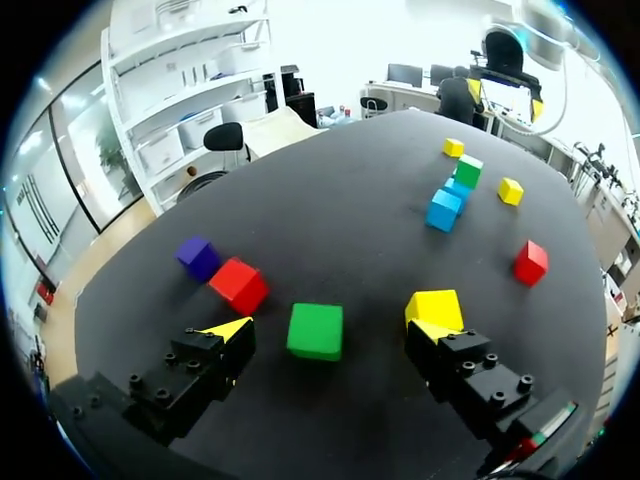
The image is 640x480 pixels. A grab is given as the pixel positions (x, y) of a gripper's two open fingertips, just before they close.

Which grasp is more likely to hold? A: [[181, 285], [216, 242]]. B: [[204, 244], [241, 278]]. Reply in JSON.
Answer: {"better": "A", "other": "blocked"}

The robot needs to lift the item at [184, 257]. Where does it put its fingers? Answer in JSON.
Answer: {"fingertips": [[184, 284], [218, 244]]}

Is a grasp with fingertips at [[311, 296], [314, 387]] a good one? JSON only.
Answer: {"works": true}

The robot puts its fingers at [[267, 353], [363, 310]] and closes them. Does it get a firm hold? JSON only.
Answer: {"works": true}

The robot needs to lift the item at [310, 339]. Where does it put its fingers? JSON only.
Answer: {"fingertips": [[281, 335], [359, 340]]}

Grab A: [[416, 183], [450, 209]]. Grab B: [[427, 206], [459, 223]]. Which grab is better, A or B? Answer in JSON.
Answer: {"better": "B", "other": "finger_hits_object"}

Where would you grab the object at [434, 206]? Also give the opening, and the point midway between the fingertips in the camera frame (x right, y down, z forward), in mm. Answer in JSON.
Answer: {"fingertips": [[422, 207], [461, 227]], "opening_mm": 52, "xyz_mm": [126, -31, 212]}

